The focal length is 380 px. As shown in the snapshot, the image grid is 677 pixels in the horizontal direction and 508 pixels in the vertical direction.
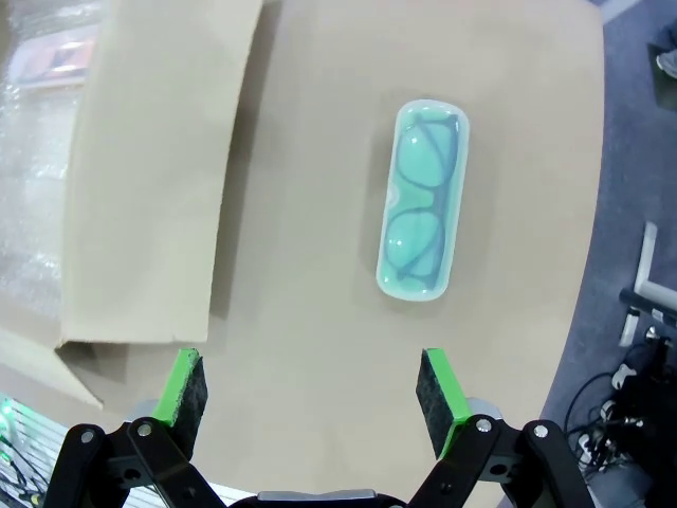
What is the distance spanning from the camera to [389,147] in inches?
12.25

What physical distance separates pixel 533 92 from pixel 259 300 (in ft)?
1.03

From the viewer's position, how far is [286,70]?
30.5 centimetres

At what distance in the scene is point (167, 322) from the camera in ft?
0.97

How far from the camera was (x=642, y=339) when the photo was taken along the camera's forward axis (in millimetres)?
1152

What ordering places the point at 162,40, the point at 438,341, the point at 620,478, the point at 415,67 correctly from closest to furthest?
the point at 162,40, the point at 415,67, the point at 438,341, the point at 620,478

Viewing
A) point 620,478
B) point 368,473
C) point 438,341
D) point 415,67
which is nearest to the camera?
point 415,67

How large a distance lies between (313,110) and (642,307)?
129.3 cm

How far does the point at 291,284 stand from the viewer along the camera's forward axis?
334mm

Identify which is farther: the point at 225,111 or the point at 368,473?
the point at 368,473

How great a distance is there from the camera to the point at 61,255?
0.24 m

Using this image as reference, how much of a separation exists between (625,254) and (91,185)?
1.49 metres

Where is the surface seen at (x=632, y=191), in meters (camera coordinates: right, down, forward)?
(1.044, -0.252, 1.071)

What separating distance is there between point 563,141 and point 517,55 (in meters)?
0.09

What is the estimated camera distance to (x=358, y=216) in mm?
322

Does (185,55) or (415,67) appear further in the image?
(415,67)

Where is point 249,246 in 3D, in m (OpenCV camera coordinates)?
(-0.079, -0.014, 0.331)

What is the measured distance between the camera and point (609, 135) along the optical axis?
1050mm

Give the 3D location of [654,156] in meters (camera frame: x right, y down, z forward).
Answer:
(1.170, -0.392, 1.040)

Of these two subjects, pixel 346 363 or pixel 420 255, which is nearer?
pixel 420 255

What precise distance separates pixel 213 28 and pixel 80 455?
298 millimetres

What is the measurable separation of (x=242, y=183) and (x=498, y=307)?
0.25 metres

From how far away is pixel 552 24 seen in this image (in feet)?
0.92
